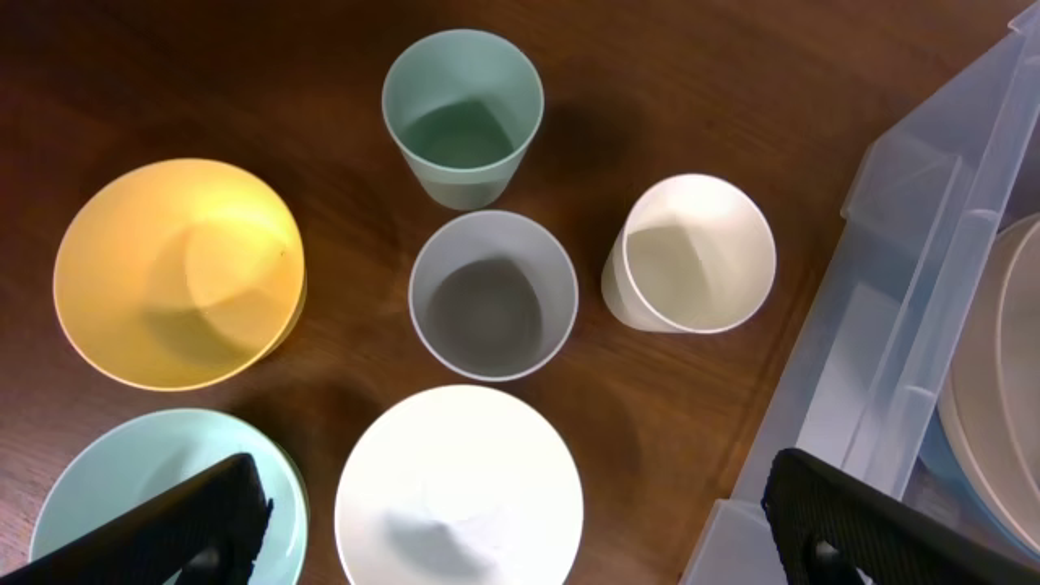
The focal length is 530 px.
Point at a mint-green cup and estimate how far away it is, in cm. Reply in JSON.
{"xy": [463, 98], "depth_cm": 30.4}
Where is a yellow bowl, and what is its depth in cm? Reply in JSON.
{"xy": [182, 281], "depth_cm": 30.3}
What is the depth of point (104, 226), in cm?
27.1
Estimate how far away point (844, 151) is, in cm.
36.4
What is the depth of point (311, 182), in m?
0.326
